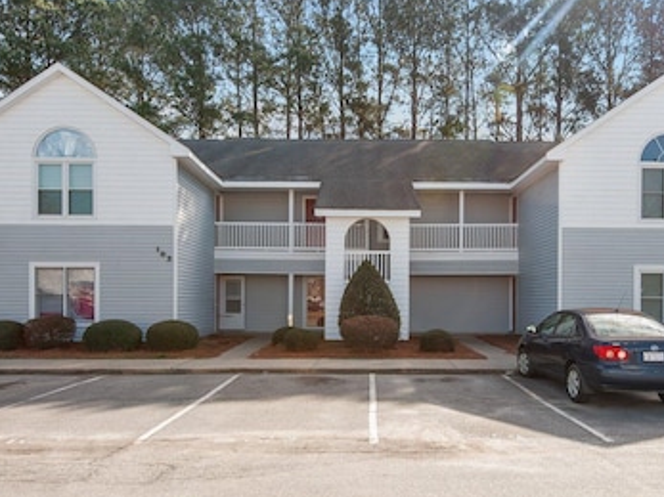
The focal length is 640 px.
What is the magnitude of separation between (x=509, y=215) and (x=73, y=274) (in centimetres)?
1475

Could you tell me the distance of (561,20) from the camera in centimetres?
3649

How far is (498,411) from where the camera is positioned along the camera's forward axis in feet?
32.0

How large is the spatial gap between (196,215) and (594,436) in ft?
49.8

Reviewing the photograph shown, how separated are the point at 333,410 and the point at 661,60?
115ft

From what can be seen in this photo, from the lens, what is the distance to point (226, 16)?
3685 centimetres

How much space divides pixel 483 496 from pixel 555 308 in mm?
13444

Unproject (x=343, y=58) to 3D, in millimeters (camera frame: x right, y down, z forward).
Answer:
(730, -11089, 37819)

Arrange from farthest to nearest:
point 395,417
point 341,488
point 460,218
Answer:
point 460,218
point 395,417
point 341,488

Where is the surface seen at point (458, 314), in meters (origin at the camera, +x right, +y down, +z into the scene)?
(4.64, 2.42, 23.31)

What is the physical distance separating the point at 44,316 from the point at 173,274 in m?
3.54

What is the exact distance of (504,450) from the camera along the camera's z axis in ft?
24.5

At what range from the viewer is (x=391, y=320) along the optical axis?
17590mm

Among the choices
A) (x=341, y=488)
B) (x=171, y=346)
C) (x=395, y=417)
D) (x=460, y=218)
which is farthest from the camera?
(x=460, y=218)

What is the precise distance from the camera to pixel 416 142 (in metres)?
26.5

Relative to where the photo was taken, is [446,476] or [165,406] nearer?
[446,476]

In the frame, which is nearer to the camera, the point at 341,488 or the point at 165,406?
the point at 341,488

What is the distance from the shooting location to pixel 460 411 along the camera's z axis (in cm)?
983

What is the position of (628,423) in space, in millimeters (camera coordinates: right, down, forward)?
(4149, 2446, 8745)

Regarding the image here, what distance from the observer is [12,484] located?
634 cm

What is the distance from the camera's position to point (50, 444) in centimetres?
799

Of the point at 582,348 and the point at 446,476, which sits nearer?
the point at 446,476

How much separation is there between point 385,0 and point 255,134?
11.0m
